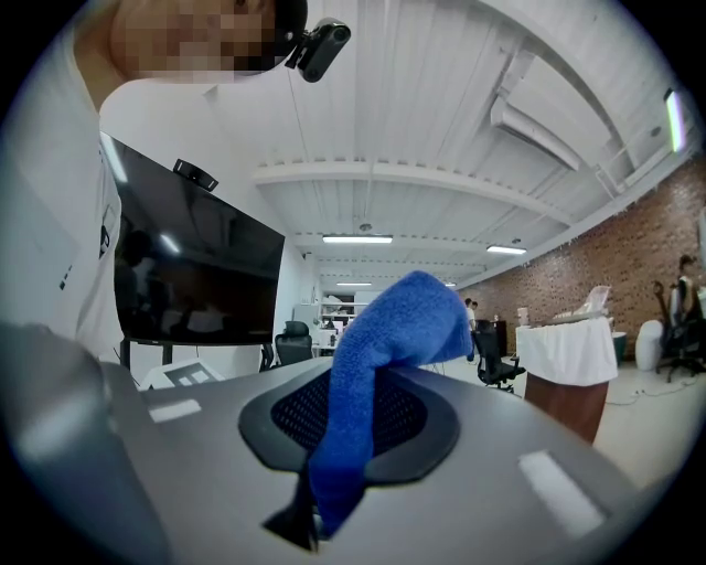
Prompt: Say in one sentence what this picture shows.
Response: A wide-angle view of an office-like room with a blue cloth held up close to the camera and a person in white at the left.

Prompt: i need the depth for point (286, 323)
Measure in feet. Tell me briefly.
Response: 5 ft.

Prompt: Check whether the distance from the camera to point (333, 295) exceeds 30 ft. Write 1 for yes and 0 for no.
Response: 0

Prompt: Please tell me the depth of point (403, 243) as seen from the camera. Measure in feet. Tell me briefly.
Response: The depth is 11 ft.

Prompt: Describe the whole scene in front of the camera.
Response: A fisheye view shows a bright indoor room with a white ribbed ceiling, strip lights and a brick wall on the right. In the middle, a blue cloth hangs in front of a black mesh-like piece above a grey surface, and a person in a white shirt leans in on the left near a large dark screen. Office chairs and a table with a white cover stand further back.

Prompt: Say whether the cloth @ (376, 353) sits closer to the lens than point (244, 140) does. Write 1 for yes and 0 for no.
Response: 1

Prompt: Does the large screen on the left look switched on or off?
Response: It looks off.

